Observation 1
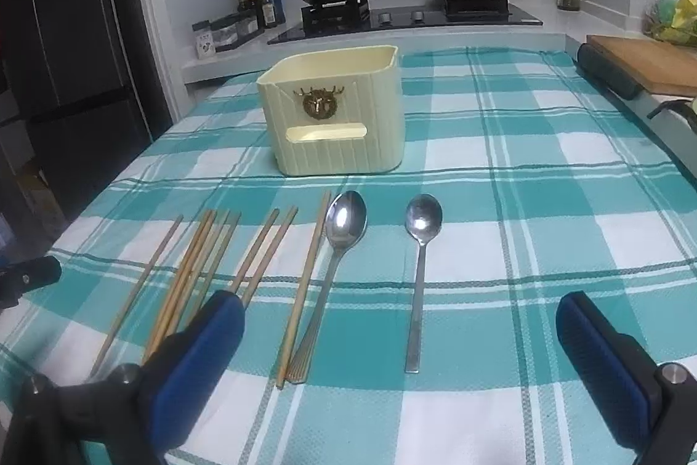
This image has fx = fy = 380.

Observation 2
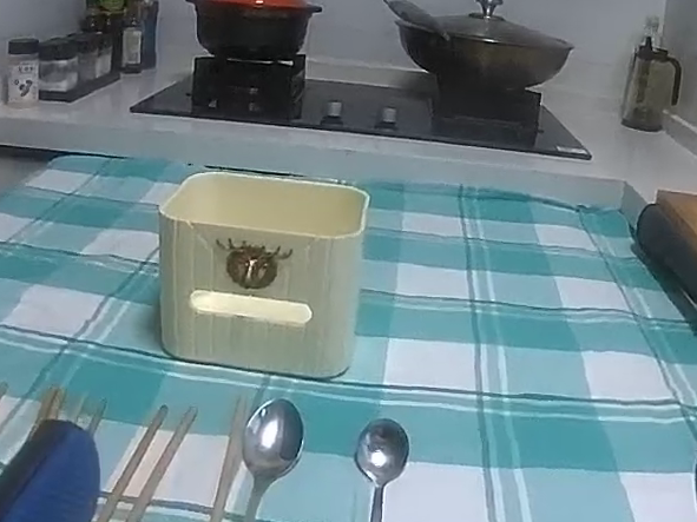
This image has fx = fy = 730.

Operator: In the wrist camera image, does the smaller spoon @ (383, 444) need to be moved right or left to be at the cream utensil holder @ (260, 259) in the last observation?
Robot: Left.
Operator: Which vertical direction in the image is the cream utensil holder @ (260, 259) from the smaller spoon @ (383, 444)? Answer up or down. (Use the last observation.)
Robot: Up.
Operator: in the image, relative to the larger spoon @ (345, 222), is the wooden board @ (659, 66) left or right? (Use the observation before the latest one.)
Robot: Right.
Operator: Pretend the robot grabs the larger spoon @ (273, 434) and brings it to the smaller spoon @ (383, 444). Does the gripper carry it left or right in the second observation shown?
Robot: Right.
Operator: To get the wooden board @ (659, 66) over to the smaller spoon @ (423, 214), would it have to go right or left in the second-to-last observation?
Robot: Left.
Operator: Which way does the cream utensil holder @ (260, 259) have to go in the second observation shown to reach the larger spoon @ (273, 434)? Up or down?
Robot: Down.
